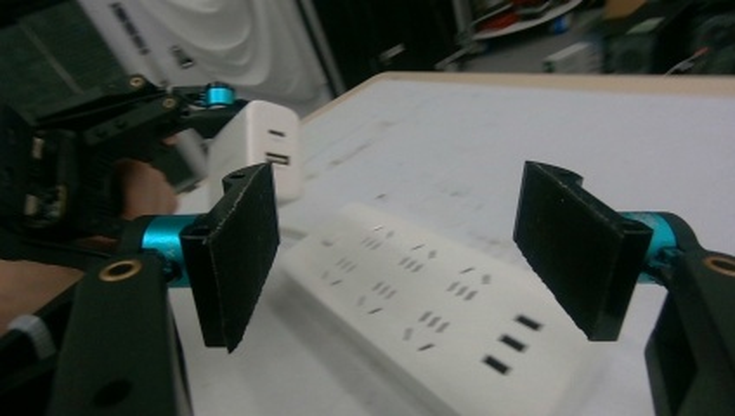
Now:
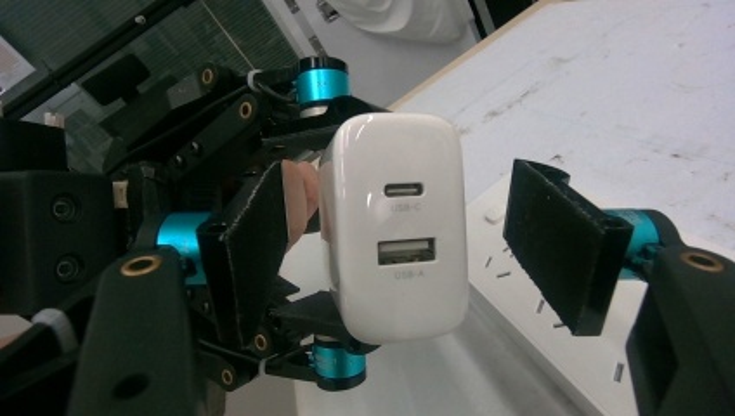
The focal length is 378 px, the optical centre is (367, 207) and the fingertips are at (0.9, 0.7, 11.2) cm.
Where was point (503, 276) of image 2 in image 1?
[336, 283]
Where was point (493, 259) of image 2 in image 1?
[329, 272]
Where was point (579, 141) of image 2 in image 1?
[396, 184]
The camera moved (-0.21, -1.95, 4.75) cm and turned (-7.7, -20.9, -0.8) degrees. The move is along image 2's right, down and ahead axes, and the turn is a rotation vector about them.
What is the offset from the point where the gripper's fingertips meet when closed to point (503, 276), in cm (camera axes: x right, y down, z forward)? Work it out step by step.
Match in image 1: (336, 283)
Lens distortion: small
With the camera's turn undone = (336, 283) rotated by (7.7, 20.9, 0.8) degrees = (476, 233)
Parallax in y = 233 − 276 = -43 px
Pixels from centre = 233 − 207 = 26 px
Depth = (focal length × move down − pixels from centre × move ahead) ÷ parallax = (378 × (-1.95) − 26 × 4.75) ÷ (-43) = (-737.1 − 123.5) ÷ (-43) = -860.6 ÷ (-43) = 20.0 cm
Right of the camera = (x − centre x) × depth ÷ focal length = (503 − 367) × 20.0 ÷ 378 = 7.2 cm
Down from the camera = (y − centre y) × depth ÷ focal length = (276 − 207) × 20.0 ÷ 378 = 3.7 cm
From the fingertips = (right, down, depth) − fingertips = (7.2, 3.7, 20.0) − (0.9, 0.7, 11.2) = (6.3, 3.0, 8.8) cm
Would the fingertips close on that exact spot? no
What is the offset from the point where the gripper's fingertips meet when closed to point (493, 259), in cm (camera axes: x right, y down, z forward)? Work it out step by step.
Match in image 1: (329, 272)
Lens distortion: small
With the camera's turn undone = (329, 272) rotated by (7.7, 20.9, 0.8) degrees = (469, 222)
Parallax in y = 222 − 259 = -37 px
Pixels from centre = 222 − 207 = 15 px
Depth = (focal length × move down − pixels from centre × move ahead) ÷ parallax = (378 × (-1.95) − 15 × 4.75) ÷ (-37) = (-737.1 − 71.25) ÷ (-37) = -808.35 ÷ (-37) = 21.8 cm
Right of the camera = (x − centre x) × depth ÷ focal length = (493 − 367) × 21.8 ÷ 378 = 7.3 cm
Down from the camera = (y − centre y) × depth ÷ focal length = (259 − 207) × 21.8 ÷ 378 = 3.0 cm
From the fingertips = (right, down, depth) − fingertips = (7.3, 3.0, 21.8) − (0.9, 0.7, 11.2) = (6.4, 2.3, 10.6) cm
Would the fingertips close on that exact spot? no
